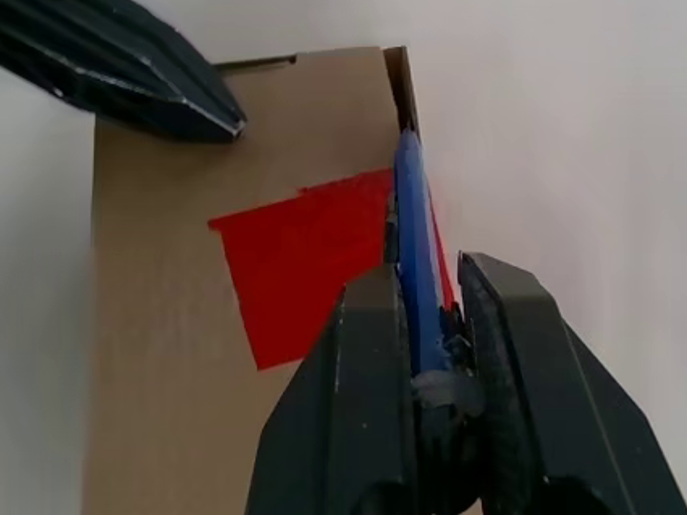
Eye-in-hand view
Query: i need the depth for the spot at (285, 129)
a. 7.3 inches
b. 15.3 inches
c. 32.3 inches
Result: a.
Query: i need the depth for the spot at (416, 325)
a. 6.5 inches
b. 3.3 inches
Result: b.
Query: i need the depth for the spot at (277, 159)
a. 3.5 inches
b. 14.2 inches
c. 7.1 inches
Result: c.
Query: i need the depth for the spot at (152, 347)
a. 12.7 inches
b. 18.2 inches
c. 6.2 inches
d. 8.9 inches
Result: c.
Query: i need the depth for the spot at (314, 126)
a. 7.3 inches
b. 14.3 inches
Result: a.
Query: i need the depth for the spot at (115, 433)
a. 5.9 inches
b. 2.8 inches
Result: a.
Query: Does the spot at (204, 281) lie beyond 20 inches of the camera?
a. Yes
b. No
Result: b.
